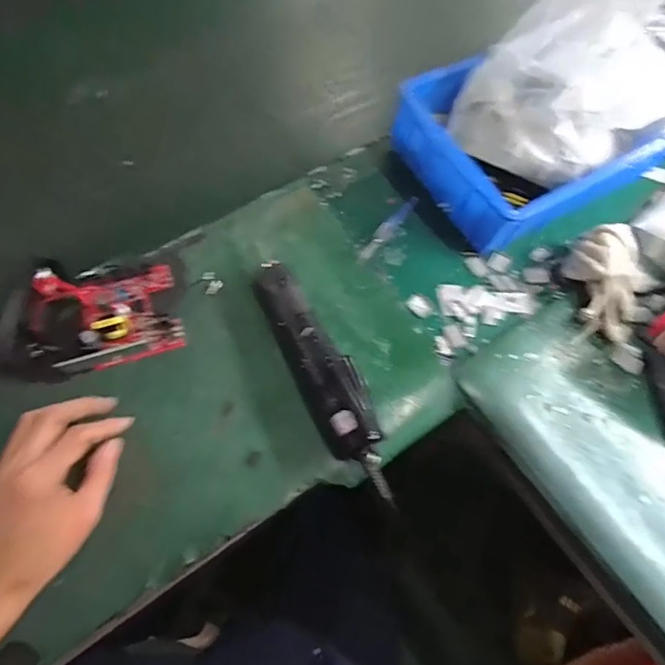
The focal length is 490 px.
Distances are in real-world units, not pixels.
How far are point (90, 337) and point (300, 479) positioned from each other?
0.231 metres

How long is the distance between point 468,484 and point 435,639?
1.116 ft

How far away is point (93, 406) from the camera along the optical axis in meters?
0.388

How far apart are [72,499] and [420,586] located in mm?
1007

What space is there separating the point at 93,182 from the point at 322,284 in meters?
0.616

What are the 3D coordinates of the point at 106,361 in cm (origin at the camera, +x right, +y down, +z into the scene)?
(-20.5, 2.5, 43.3)

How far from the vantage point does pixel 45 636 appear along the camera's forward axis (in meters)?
0.350

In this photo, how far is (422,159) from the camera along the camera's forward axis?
0.534m

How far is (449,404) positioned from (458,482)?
2.660ft

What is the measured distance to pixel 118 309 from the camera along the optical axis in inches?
18.10

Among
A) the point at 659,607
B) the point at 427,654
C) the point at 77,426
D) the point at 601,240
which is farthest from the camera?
the point at 427,654

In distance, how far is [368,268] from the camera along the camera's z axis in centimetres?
52.1

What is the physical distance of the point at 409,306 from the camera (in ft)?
1.671

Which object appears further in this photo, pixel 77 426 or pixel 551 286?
pixel 551 286

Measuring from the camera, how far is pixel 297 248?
51.9 centimetres

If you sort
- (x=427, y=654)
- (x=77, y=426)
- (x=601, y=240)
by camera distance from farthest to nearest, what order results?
(x=427, y=654), (x=601, y=240), (x=77, y=426)

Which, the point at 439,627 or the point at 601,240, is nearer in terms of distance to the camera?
the point at 601,240

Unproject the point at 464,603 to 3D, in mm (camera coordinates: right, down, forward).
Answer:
(287, 594, 1093)

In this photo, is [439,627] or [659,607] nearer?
[659,607]

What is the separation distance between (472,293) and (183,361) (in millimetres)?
304

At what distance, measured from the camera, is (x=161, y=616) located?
1.644 feet

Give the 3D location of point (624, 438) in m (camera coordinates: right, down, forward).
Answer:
(0.269, 0.097, 0.467)

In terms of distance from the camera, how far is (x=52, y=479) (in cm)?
33.8
